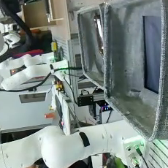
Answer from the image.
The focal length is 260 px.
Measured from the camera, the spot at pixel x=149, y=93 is 0.6 m away.
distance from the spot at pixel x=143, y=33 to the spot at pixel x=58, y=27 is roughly 1.8 m
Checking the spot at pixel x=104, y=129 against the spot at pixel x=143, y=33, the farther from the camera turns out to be the spot at pixel x=104, y=129.
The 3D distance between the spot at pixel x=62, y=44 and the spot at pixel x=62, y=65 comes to 0.2 m.
